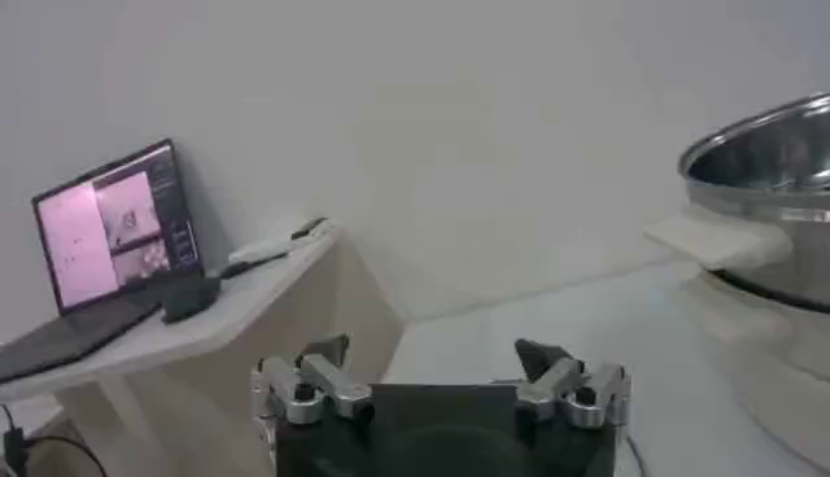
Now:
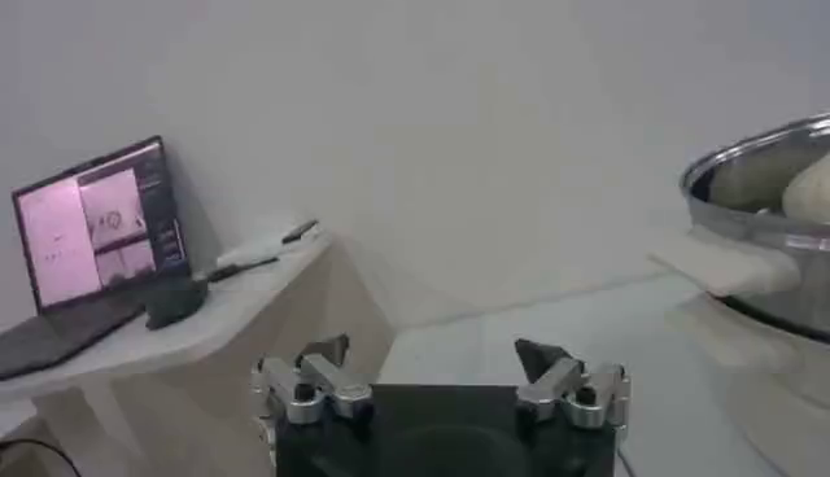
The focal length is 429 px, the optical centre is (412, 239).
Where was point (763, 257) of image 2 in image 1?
[756, 231]
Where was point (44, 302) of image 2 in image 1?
[65, 302]
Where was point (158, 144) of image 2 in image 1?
[169, 146]
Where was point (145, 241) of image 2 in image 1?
[159, 241]
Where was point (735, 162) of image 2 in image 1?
[734, 143]
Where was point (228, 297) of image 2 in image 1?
[240, 292]
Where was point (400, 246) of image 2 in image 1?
[407, 240]
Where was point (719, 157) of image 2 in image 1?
[717, 139]
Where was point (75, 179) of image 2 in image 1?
[91, 183]
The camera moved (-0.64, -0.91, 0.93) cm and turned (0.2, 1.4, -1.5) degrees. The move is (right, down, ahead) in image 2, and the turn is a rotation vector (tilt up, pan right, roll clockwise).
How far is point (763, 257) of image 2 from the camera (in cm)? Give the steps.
Same point in image 1: (756, 231)
Lens distortion: small
Corrected for the turn = (756, 231) rotated by (-0.2, -1.4, 1.5) degrees = (739, 241)
Parallax in x = 739 − 763 = -24 px
Pixels from centre = 739 − 412 = 327 px
Depth = (focal length × move right − pixels from centre × move ahead) / parallax = (429 × (-0.64) − 327 × 0.93) / (-24) = (-274.56 − 304.11) / (-24) = -578.67 / (-24) = 24.1 cm
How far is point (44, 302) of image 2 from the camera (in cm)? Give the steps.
Same point in image 1: (65, 302)
Lens distortion: small
Corrected for the turn = (65, 302) rotated by (-0.2, -1.4, 1.5) degrees = (46, 295)
Parallax in y = 295 − 302 = -7 px, too small to triangulate
Depth by eye ≈ 82.6 cm
